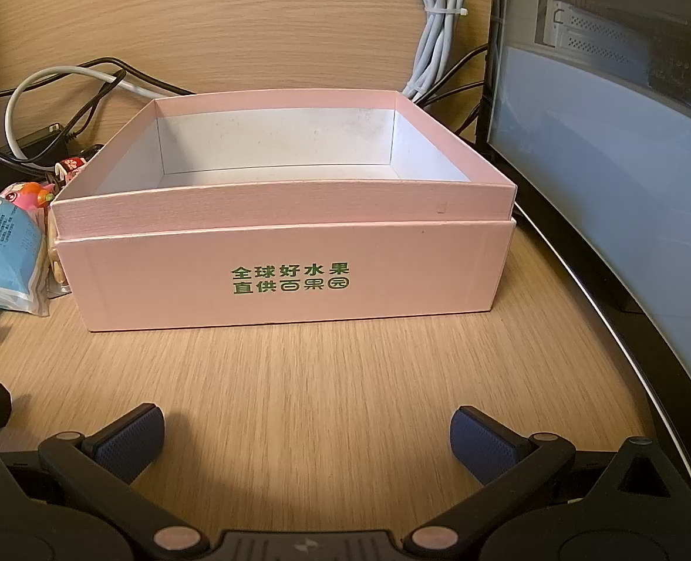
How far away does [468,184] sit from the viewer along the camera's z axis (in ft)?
0.562

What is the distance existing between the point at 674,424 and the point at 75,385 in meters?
0.234

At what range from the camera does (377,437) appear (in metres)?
0.143

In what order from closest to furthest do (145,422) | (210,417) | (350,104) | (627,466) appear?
(627,466) < (145,422) < (210,417) < (350,104)

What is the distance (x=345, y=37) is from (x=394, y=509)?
14.66 inches

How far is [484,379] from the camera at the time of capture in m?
0.167

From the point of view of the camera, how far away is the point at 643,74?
0.150 metres

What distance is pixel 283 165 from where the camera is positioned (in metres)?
0.344

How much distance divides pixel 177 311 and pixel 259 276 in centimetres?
4.0

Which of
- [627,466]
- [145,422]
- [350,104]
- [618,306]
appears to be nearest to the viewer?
[627,466]

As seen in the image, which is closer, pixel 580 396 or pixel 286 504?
pixel 286 504

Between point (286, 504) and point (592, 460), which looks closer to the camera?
point (592, 460)

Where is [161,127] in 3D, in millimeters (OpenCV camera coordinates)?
(-139, -121, 303)

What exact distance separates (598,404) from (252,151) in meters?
0.294

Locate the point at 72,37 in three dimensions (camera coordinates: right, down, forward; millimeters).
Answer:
(-258, -246, 319)

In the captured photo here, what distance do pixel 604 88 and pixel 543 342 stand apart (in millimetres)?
133

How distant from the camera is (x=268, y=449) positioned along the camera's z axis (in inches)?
5.42

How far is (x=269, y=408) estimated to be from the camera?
15.2 cm

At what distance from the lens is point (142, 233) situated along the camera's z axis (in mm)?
156

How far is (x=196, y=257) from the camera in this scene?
6.53 inches

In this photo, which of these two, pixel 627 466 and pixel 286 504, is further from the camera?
pixel 286 504

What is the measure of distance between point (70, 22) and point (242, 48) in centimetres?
18.1

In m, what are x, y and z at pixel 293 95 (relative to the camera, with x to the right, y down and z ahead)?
(-0.037, -0.142, 0.314)
